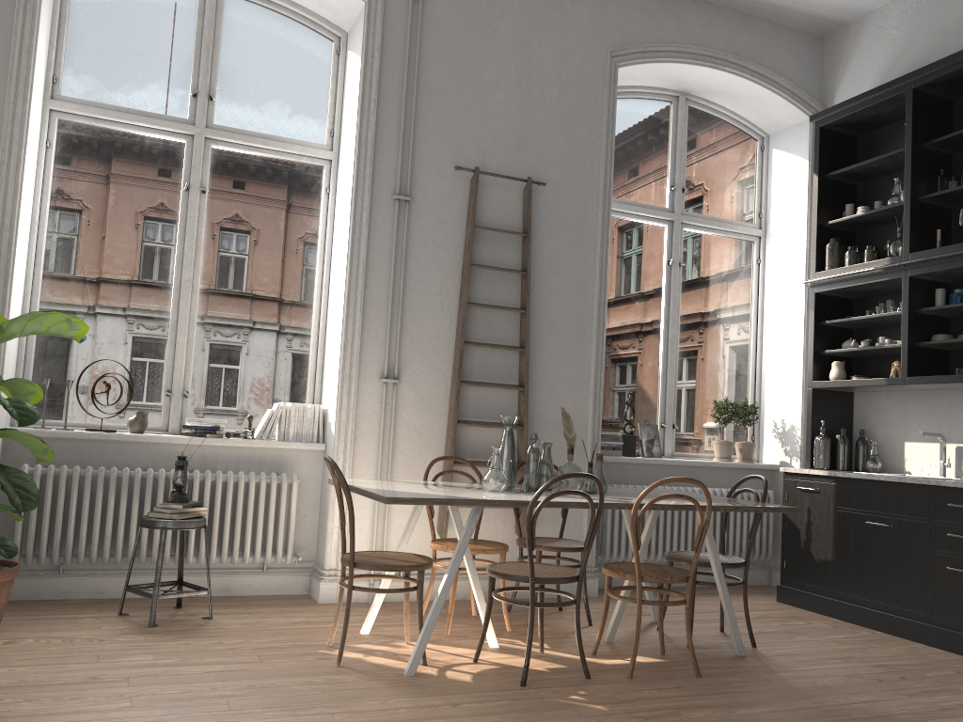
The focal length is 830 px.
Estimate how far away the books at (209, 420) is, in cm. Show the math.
Endpoints: (184, 421), (227, 422)
True size ≈ 26.3 cm
Size in the image = sqrt((227 - 184)^2 + (422 - 421)^2) = 43 px
Depth = focal length * true size / size in the image = 830 * 26.3 / 43 = 507.7 cm
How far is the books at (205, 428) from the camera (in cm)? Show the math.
Endpoints: (181, 428), (223, 429)
True size ≈ 25.4 cm
Size in the image = sqrt((223 - 181)^2 + (429 - 428)^2) = 42 px
Depth = focal length * true size / size in the image = 830 * 25.4 / 42 = 502.0 cm
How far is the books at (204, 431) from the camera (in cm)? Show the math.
Endpoints: (180, 431), (223, 431)
True size ≈ 26.1 cm
Size in the image = 223 - 180 = 43 px
Depth = focal length * true size / size in the image = 830 * 26.1 / 43 = 503.8 cm
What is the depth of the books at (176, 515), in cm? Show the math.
Endpoints: (147, 515), (206, 515)
True size ≈ 32.1 cm
Size in the image = 206 - 147 = 59 px
Depth = focal length * true size / size in the image = 830 * 32.1 / 59 = 451.6 cm
